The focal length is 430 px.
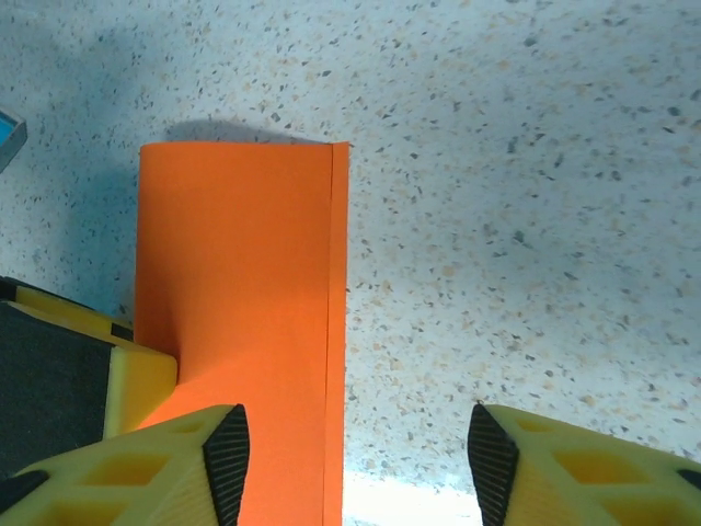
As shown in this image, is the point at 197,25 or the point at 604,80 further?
the point at 197,25

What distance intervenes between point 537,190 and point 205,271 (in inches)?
5.12

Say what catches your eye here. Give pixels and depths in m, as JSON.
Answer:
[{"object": "paper", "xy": [242, 284], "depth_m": 0.172}]

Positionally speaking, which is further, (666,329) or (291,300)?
(291,300)

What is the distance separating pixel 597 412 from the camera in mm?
139

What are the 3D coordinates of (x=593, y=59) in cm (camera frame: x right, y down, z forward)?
(8.0, -6.9, 14.1)

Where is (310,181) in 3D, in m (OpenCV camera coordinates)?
(-0.017, -0.035, 0.172)

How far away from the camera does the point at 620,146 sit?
0.451 ft

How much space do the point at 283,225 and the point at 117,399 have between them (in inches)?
3.32

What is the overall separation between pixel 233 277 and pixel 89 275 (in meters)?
0.106

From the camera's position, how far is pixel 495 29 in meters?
0.152

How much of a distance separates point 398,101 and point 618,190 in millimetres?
83

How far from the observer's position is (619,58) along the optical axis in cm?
13.8

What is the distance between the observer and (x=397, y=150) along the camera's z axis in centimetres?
16.5

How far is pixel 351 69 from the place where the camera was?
0.172m

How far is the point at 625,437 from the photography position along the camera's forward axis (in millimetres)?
136

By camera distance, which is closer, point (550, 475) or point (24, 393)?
point (550, 475)

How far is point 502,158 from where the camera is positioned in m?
0.151
